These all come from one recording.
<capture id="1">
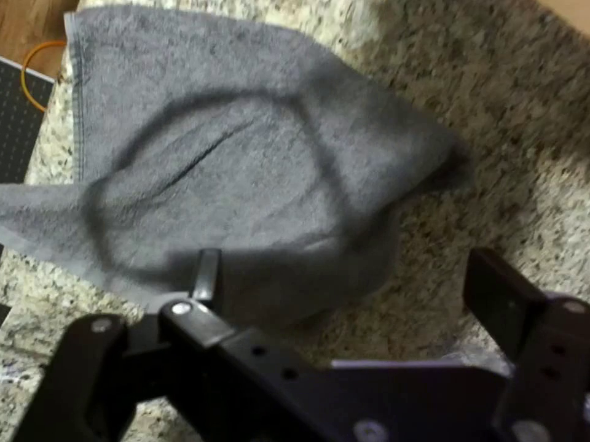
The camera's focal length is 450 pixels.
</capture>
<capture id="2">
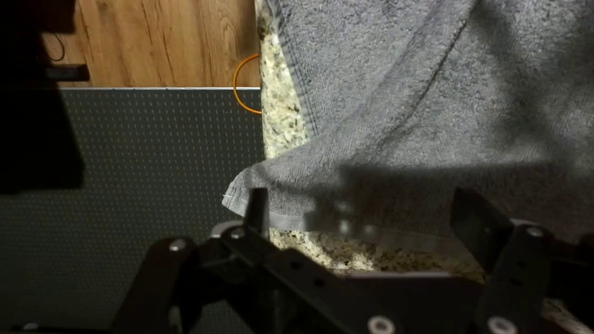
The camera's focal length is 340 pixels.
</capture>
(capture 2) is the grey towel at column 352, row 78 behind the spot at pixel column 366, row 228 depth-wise no
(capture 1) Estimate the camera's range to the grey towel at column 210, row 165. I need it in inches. 16.6 inches
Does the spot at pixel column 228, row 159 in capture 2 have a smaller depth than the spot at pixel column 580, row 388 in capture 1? no
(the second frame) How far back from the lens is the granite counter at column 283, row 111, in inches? 11.2 inches
